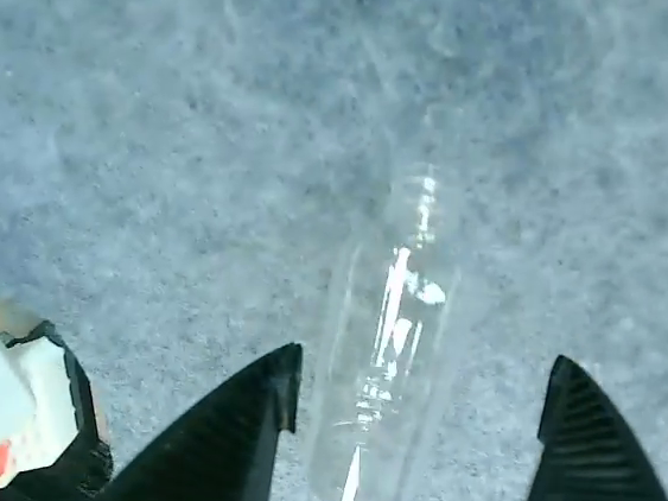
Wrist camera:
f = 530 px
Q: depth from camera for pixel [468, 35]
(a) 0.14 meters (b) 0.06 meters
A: (a) 0.14 meters
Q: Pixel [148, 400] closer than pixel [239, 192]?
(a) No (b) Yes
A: (a) No
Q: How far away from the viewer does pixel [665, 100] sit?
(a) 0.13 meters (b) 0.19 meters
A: (a) 0.13 meters
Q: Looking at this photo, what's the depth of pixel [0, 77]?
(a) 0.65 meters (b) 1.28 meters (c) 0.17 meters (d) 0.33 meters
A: (c) 0.17 meters
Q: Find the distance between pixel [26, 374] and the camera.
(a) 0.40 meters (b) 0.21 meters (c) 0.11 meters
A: (b) 0.21 meters
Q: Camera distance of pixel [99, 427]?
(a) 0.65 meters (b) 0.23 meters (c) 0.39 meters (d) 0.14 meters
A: (b) 0.23 meters
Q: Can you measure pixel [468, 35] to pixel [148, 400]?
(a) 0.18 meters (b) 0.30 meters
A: (a) 0.18 meters
